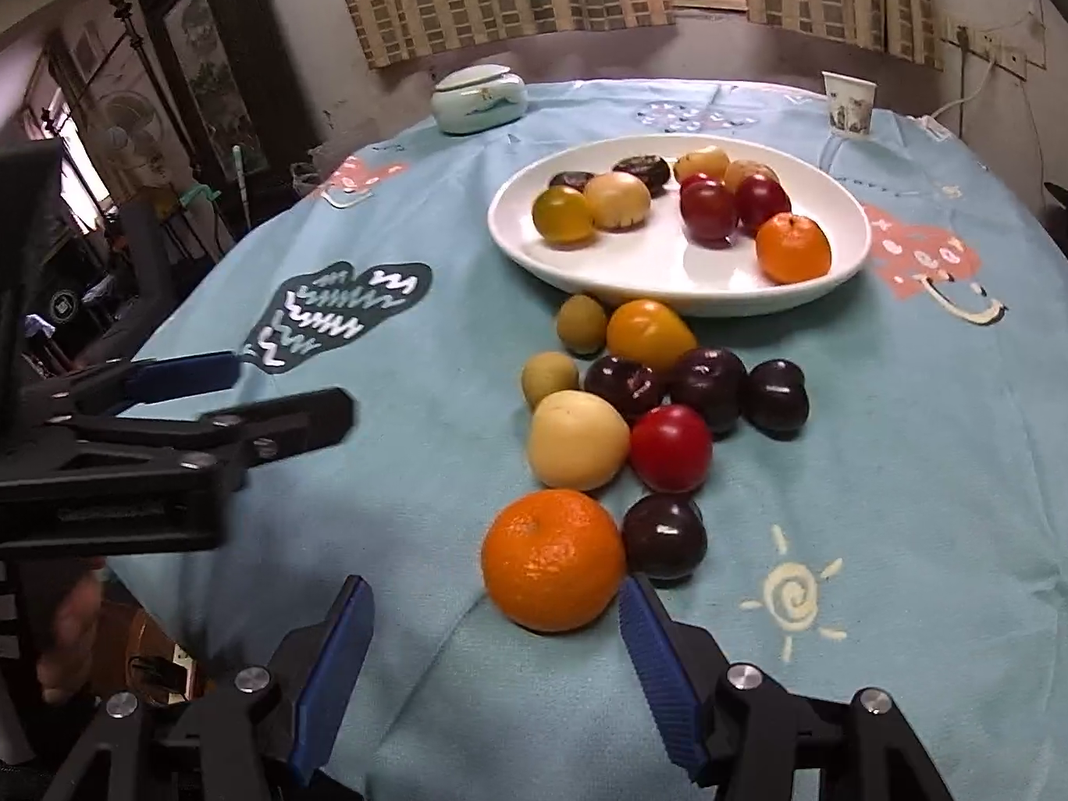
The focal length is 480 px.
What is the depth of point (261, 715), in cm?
6.6
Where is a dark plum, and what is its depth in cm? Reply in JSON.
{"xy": [664, 535], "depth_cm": 14.3}
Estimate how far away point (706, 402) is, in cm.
17.3
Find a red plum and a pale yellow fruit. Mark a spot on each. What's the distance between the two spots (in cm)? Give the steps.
Red plum: at (671, 448), depth ≈ 16.1 cm
Pale yellow fruit: at (577, 440), depth ≈ 16.7 cm
Difference in the image plane ≈ 3.3 cm
Depth difference = 16.7 - 16.1 = 0.6 cm
Straight-line distance = √(difference in the image plane² + depth difference²) = √(3.3² + 0.6²) = 3.4 cm
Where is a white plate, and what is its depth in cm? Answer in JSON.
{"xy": [694, 272], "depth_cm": 24.6}
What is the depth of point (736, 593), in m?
0.15
